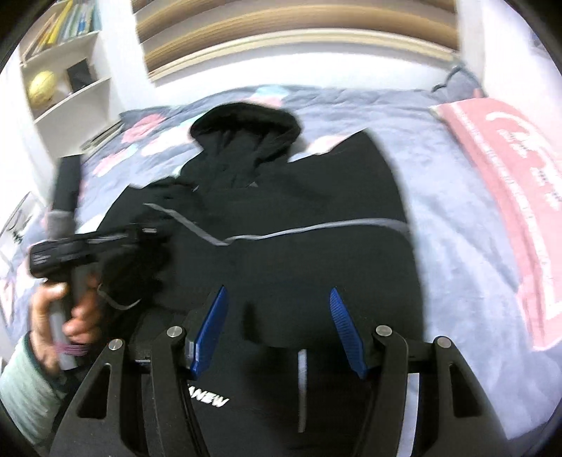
Which has the larger distance to the camera, the spot at pixel <163, 355> or the spot at pixel <382, 60>?
The spot at pixel <382, 60>.
Guess how far the grey-blue flowered quilt at <456, 229> is from the lens.
~9.6 in.
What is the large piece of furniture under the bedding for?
Sleeping
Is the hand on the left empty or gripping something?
Gripping something
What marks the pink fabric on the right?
It has a pale floral pattern.
What's the distance to the spot at pixel <227, 227> from the camera position?
~8.8 in.
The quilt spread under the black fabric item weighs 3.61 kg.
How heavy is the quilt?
3.61 kg
